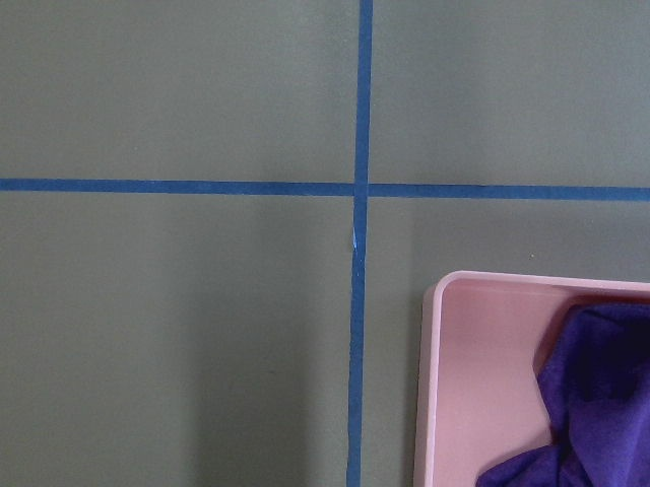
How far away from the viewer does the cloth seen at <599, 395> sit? I'd estimate 12.6 in.
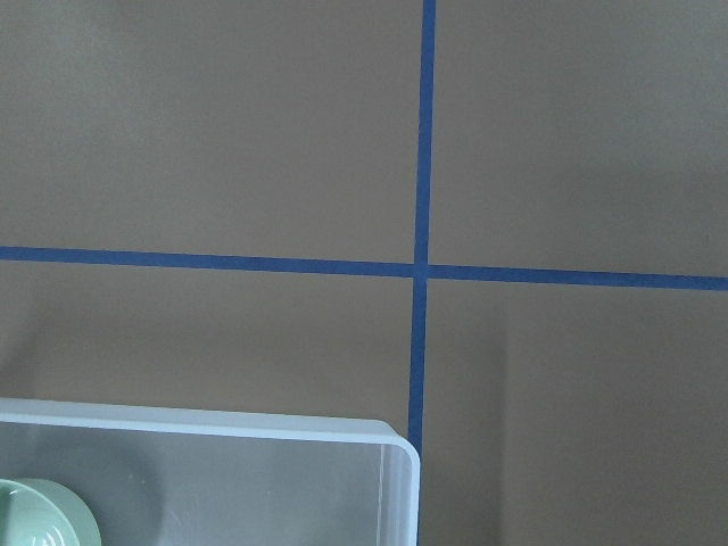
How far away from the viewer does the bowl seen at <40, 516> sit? I'd estimate 14.4 in.
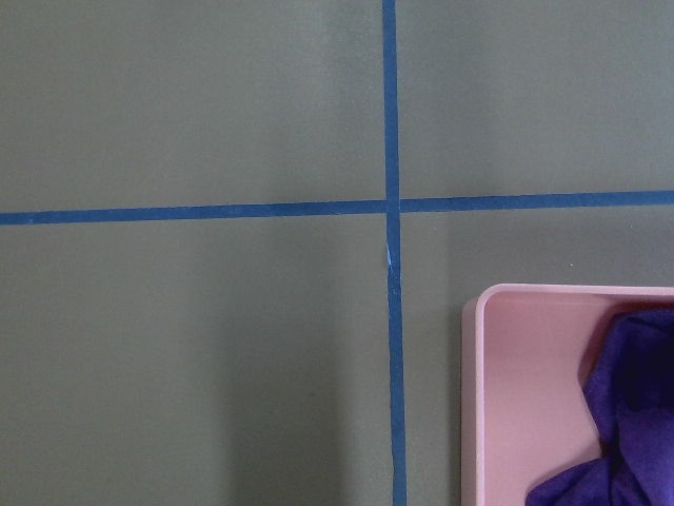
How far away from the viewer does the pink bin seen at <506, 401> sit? I'd estimate 13.7 in.
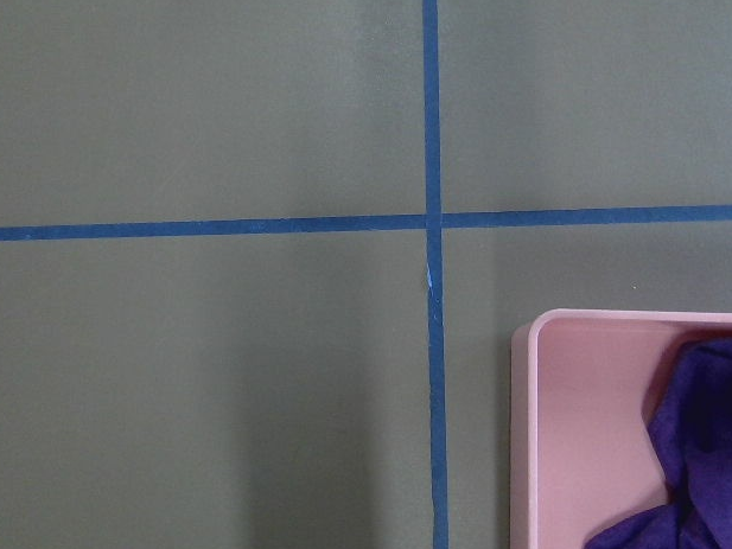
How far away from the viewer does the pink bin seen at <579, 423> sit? I'd estimate 13.8 in.
